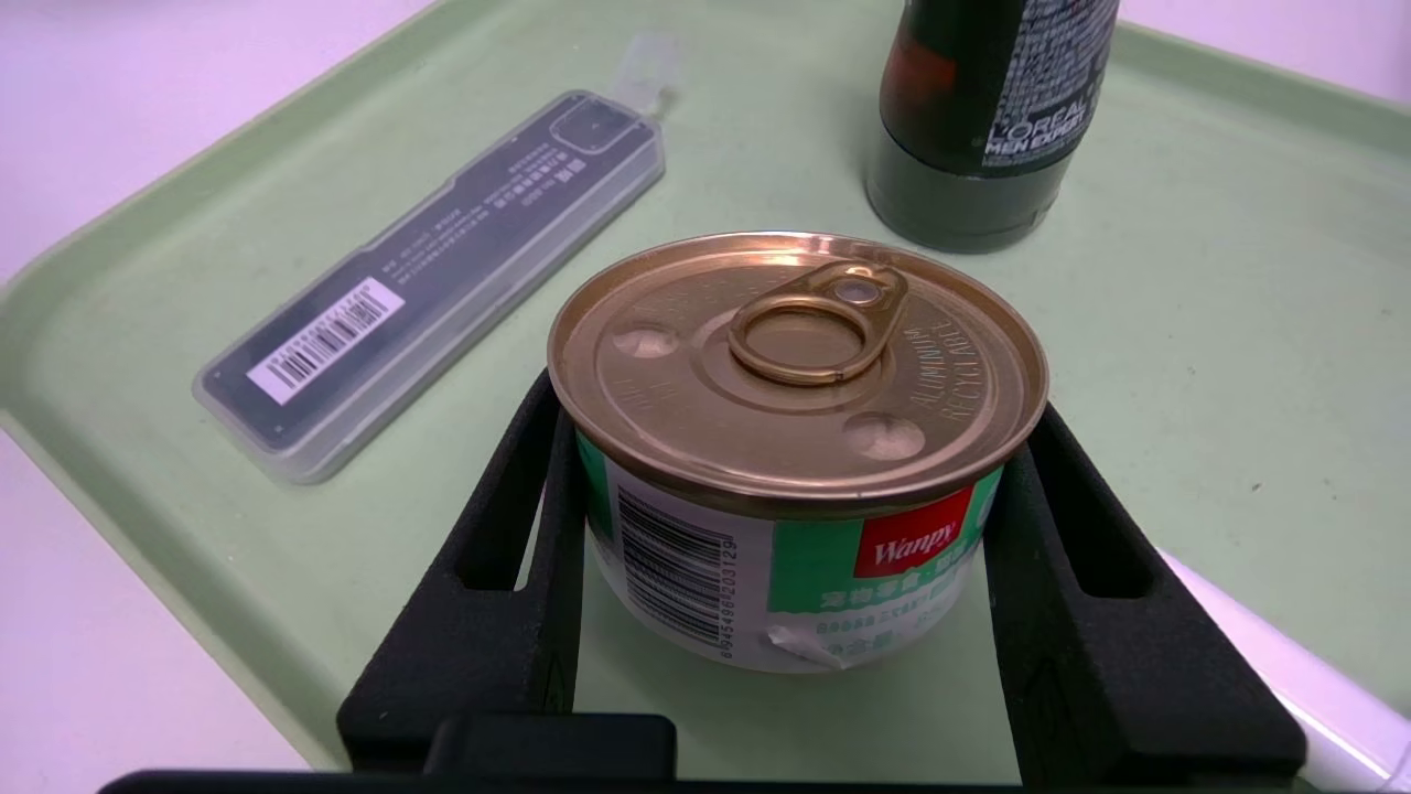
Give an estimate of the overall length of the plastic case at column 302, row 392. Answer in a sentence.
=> From one end to the other, the plastic case at column 302, row 392 is roughly 12.5 centimetres.
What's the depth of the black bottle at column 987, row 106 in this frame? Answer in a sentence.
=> In camera coordinates, the black bottle at column 987, row 106 has a depth of 14.1 centimetres.
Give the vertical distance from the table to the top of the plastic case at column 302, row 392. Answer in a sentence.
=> The top of the plastic case at column 302, row 392 is 1.8 centimetres above the table.
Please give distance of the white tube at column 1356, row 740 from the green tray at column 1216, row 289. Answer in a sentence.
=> The real-world distance between the white tube at column 1356, row 740 and the green tray at column 1216, row 289 is approximately 10.3 centimetres.
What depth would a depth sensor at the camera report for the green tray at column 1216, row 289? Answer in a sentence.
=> From the lens, the green tray at column 1216, row 289 is about 17.1 centimetres away.
